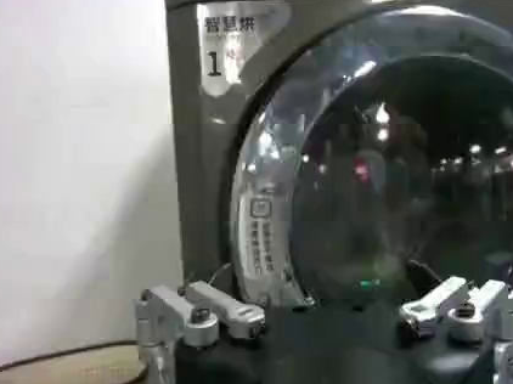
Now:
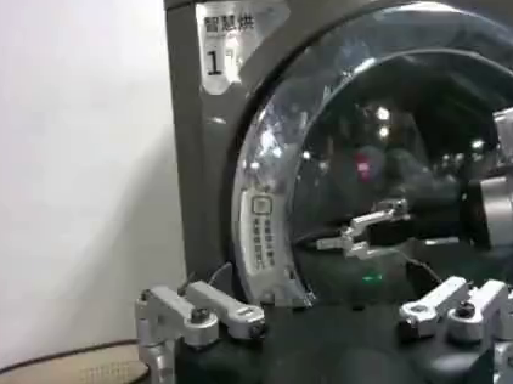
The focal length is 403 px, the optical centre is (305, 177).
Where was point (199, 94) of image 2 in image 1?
[199, 94]
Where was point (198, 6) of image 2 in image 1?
[199, 6]
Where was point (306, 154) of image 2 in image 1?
[306, 157]
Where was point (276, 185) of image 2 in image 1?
[275, 188]
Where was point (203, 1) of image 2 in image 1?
[204, 2]
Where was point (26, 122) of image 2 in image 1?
[24, 120]
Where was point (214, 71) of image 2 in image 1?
[214, 71]
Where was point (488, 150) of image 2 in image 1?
[486, 154]
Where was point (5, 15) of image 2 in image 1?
[5, 13]
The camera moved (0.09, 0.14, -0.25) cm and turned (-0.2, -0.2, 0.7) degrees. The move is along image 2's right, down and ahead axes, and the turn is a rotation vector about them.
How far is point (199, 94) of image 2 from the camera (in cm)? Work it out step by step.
In image 1: (199, 94)
Lens distortion: small
With the camera's turn undone = (199, 94) rotated by (0.2, 0.2, -0.7) degrees = (199, 94)
Disparity in x = 199 - 199 = 0 px, too small to triangulate
Depth by eye ≈ 52.4 cm
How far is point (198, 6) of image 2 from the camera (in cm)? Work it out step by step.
In image 1: (199, 6)
Lens distortion: small
With the camera's turn undone = (199, 6) rotated by (0.2, 0.2, -0.7) degrees = (198, 6)
Disparity in x = 198 - 198 = 0 px, too small to triangulate
Depth by eye ≈ 52.0 cm
